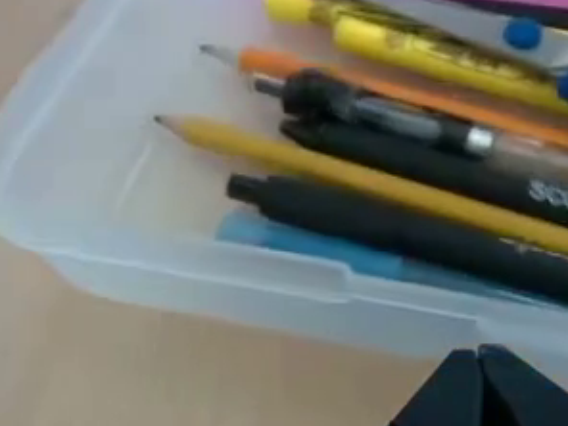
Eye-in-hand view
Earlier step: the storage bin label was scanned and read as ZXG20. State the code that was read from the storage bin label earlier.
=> ZXG20
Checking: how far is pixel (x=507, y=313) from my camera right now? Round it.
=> 12 centimetres
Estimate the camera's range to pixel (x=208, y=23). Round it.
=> 20 centimetres
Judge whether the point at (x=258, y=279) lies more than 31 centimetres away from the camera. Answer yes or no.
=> No
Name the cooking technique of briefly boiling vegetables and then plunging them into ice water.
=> Blanching
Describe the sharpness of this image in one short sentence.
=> The image is somewhat blurry and lacks fine detail.
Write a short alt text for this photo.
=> Pens and pencils in a plastic box
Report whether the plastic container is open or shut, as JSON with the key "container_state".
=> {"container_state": "open"}
